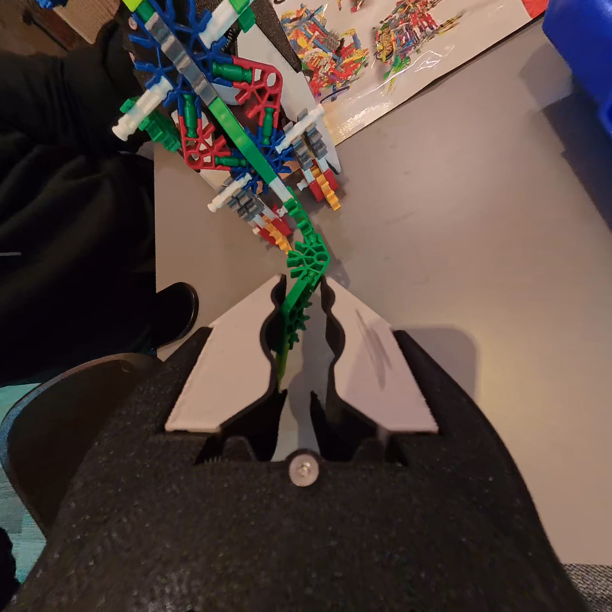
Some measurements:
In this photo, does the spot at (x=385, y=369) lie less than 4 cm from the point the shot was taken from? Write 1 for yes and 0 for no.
0
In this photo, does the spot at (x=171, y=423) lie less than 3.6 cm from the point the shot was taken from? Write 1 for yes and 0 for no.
0
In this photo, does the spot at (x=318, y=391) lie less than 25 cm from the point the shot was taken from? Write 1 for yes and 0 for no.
1
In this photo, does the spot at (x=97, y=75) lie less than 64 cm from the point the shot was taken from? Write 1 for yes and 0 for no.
1
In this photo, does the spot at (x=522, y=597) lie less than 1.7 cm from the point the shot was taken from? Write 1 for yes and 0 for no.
0
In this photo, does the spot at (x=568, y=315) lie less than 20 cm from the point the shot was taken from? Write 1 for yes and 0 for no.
1
